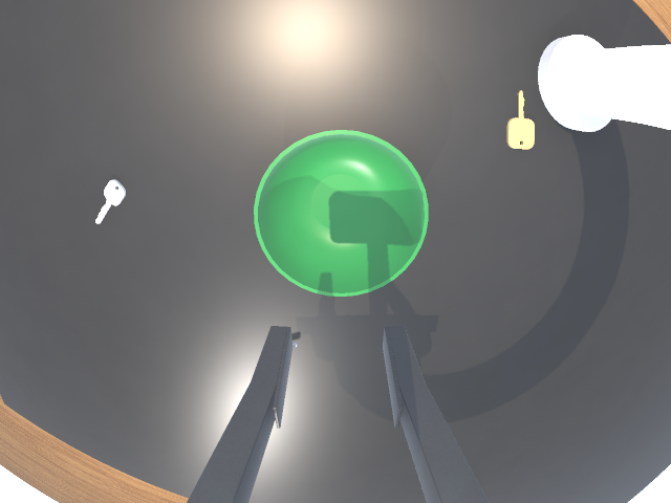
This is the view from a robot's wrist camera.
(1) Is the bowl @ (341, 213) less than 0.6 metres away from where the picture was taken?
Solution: Yes
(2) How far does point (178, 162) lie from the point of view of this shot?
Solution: About 0.27 metres
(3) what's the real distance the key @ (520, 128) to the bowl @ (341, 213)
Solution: About 0.17 metres
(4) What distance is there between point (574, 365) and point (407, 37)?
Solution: About 0.44 metres
